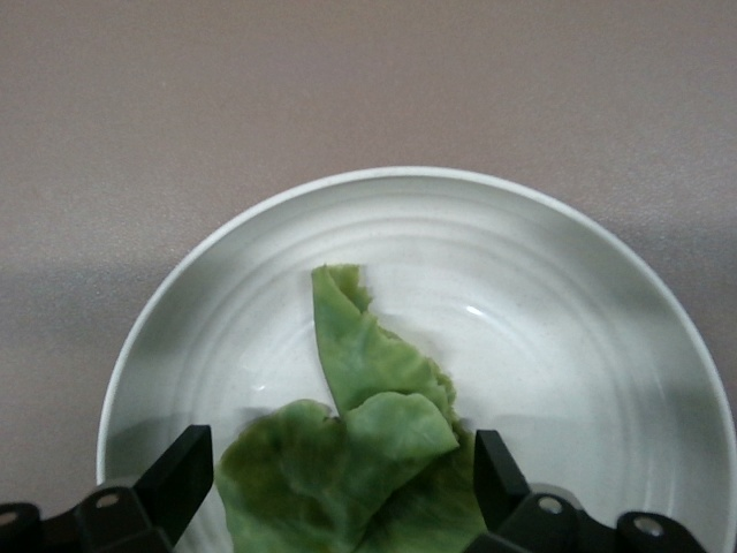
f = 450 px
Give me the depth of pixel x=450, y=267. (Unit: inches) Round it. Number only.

6

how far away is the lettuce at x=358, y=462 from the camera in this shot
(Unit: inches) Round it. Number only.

6

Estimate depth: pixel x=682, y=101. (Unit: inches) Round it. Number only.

6

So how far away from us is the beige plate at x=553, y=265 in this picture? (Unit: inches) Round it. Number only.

6

